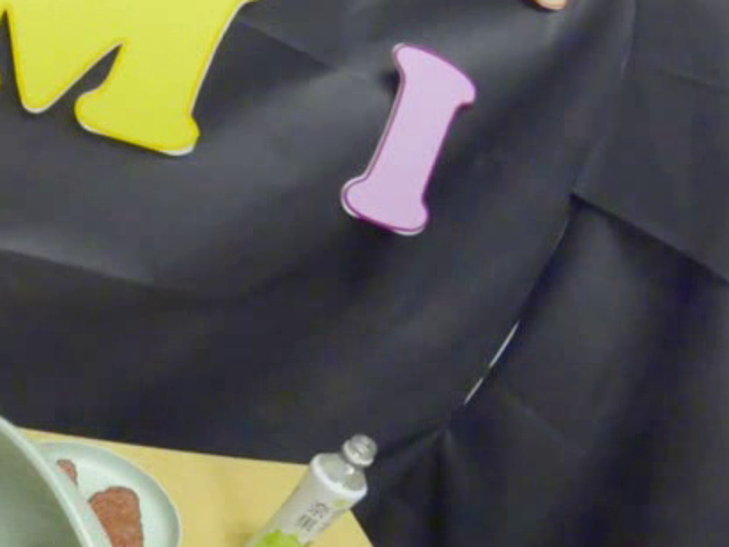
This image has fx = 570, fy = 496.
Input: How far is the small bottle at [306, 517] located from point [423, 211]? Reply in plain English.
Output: The distance is about 52.3 cm.
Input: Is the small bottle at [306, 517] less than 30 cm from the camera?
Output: No
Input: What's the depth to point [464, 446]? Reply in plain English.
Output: I'd estimate 104.9 cm.
